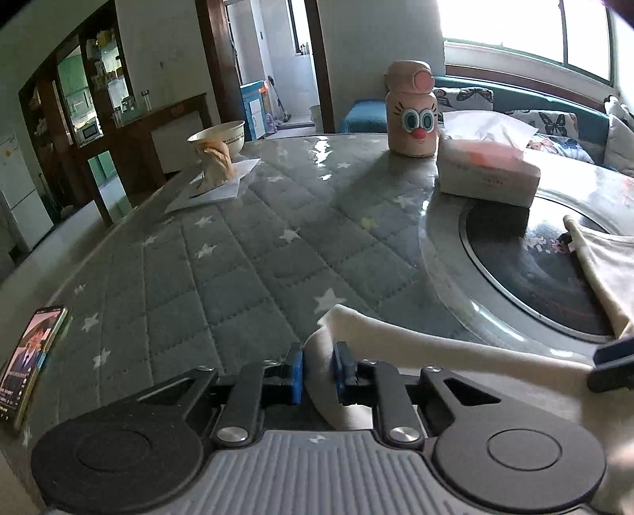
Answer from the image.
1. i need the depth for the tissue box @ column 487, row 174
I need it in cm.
The tissue box @ column 487, row 174 appears at a camera distance of 27.0 centimeters.
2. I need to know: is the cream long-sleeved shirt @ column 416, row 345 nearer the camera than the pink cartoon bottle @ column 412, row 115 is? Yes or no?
Yes.
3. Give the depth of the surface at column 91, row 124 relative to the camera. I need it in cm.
The surface at column 91, row 124 has a depth from the camera of 265.5 centimeters.
